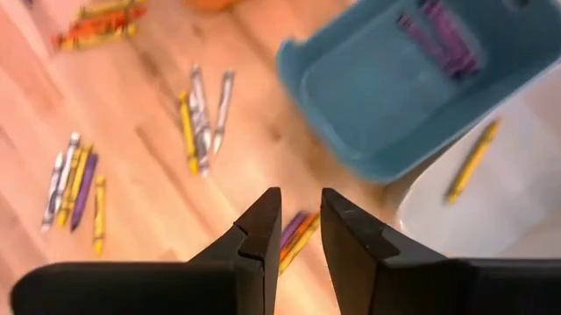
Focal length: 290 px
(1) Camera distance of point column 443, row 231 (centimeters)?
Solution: About 29 centimeters
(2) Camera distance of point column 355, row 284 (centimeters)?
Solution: About 7 centimeters
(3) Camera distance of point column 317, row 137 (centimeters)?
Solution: About 30 centimeters
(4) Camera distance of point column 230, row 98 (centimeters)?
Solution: About 31 centimeters
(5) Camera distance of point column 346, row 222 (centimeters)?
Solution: About 8 centimeters
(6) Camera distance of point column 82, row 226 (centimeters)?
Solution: About 33 centimeters
